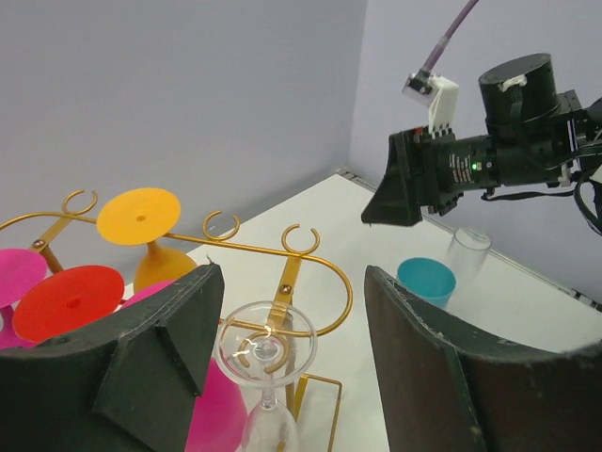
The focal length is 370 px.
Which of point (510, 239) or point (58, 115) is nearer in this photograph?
point (58, 115)

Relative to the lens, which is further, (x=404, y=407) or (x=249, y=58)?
(x=249, y=58)

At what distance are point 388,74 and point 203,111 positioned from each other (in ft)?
1.54

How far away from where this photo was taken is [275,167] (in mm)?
907

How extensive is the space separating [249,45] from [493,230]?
0.67m

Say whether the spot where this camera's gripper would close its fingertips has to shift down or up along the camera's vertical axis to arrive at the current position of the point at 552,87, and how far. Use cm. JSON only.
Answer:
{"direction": "up", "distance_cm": 13.5}

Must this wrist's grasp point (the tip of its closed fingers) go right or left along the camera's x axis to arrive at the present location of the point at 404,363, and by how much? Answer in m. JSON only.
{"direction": "right", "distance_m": 0.028}

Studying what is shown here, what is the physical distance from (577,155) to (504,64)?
0.332 ft

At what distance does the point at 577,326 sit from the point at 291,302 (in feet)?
2.15

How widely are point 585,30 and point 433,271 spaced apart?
19.10 inches

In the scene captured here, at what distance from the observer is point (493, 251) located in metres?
0.85

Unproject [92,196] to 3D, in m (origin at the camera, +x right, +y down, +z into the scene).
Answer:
(-0.362, -0.057, 0.623)

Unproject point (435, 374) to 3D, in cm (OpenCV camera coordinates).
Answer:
(2.3, 2.6, 6.5)

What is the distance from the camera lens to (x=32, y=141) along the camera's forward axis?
20.50 inches

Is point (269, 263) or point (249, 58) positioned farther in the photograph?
point (269, 263)

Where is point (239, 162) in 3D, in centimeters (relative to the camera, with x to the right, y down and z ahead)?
(-14.6, -14.9, 82.0)

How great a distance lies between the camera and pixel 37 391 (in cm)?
5.0

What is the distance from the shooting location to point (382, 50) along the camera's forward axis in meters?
0.88

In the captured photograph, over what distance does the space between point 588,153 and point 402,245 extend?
0.54 m

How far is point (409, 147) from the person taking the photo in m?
0.38

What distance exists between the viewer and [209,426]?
1.009ft

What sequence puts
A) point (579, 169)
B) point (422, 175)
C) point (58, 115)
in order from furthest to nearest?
point (58, 115)
point (422, 175)
point (579, 169)

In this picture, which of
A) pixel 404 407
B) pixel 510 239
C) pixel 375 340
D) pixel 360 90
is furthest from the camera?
pixel 360 90

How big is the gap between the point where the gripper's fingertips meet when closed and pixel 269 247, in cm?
67.2

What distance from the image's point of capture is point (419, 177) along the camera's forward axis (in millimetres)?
390

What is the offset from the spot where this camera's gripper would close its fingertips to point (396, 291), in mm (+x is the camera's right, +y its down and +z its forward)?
(31, 2, -41)

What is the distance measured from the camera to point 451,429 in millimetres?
64
